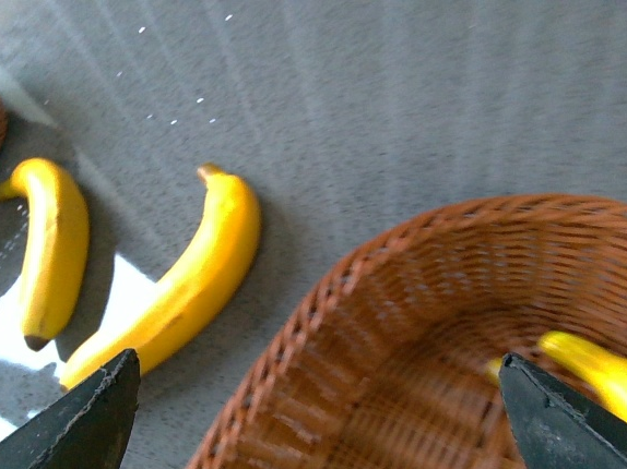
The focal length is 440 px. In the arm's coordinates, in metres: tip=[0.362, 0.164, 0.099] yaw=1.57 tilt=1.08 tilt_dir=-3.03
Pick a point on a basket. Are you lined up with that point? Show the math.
Basket: pixel (367, 417)
Going straight down, the gripper lands at: (353, 454)
Offset right in the image ≈ 0.009 m
Offset up in the image ≈ 0.017 m
Image right, in the arm's axes = (cos(yaw), sin(yaw)) = (cos(1.57), sin(1.57)) = (0.001, 1.000)
Image up, in the arm's axes = (-sin(yaw), cos(yaw)) = (-1.000, 0.001)
Move = offset right × image right + offset up × image up = 0.009 × (0.001, 1.000) + 0.017 × (-1.000, 0.001) = (-0.017, 0.009) m
Target = tip + move = (0.362, 0.164) + (-0.017, 0.009) = (0.345, 0.173) m
Length of the move = √((-0.017)² + 0.009²) = 0.019 m
Lined up (within 0.02 m)? 0.019 < 0.02, so yes
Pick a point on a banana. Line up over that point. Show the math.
Banana: pixel (59, 223)
Going straight down, the gripper lands at: (353, 454)
Offset right in the image ≈ -0.190 m
Offset up in the image ≈ 0.149 m
Image right, in the arm's axes = (cos(yaw), sin(yaw)) = (cos(1.57), sin(1.57)) = (0.001, 1.000)
Image up, in the arm's axes = (-sin(yaw), cos(yaw)) = (-1.000, 0.001)
Move = offset right × image right + offset up × image up = -0.190 × (0.001, 1.000) + 0.149 × (-1.000, 0.001) = (-0.149, -0.190) m
Target = tip + move = (0.362, 0.164) + (-0.149, -0.190) = (0.213, -0.026) m
Length of the move = √((-0.149)² + (-0.190)²) = 0.241 m
Lined up to begin with (within 0.02 m)? 0.241 ≥ 0.02, so no
